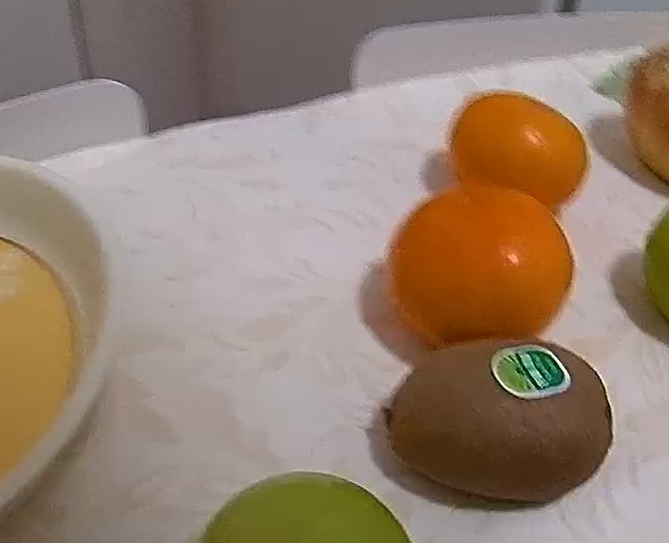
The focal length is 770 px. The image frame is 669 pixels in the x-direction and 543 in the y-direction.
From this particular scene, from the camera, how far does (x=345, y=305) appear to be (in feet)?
0.898

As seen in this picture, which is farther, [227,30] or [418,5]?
[227,30]

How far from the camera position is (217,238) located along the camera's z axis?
298 mm

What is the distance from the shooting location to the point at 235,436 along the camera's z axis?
22.9cm

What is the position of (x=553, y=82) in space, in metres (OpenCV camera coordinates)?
(0.122, -0.109, 0.414)

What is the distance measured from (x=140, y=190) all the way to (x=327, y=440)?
14.5cm

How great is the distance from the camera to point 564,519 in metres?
0.214

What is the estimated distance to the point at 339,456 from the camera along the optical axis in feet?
0.742

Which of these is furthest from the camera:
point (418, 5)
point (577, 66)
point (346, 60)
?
point (346, 60)

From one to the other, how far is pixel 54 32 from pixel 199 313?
3.389ft

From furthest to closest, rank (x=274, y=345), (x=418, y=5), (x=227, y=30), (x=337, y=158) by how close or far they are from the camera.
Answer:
(x=227, y=30) > (x=418, y=5) > (x=337, y=158) > (x=274, y=345)

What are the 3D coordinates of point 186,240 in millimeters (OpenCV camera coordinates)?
(-56, -13, 296)

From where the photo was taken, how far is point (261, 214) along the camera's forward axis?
309 mm

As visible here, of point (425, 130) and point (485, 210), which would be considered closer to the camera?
point (485, 210)

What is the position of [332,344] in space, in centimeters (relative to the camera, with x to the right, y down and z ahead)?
(-0.1, 2.5, 26.0)

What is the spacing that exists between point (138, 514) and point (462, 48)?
0.291 meters

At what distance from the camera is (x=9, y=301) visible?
26.0 centimetres

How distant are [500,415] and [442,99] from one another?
0.226 meters

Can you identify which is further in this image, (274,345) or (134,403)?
(274,345)

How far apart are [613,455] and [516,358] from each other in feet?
0.183

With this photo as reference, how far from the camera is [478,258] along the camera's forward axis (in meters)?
0.234

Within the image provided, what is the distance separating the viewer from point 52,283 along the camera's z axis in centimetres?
26.6

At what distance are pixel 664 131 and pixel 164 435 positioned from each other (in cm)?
25.7
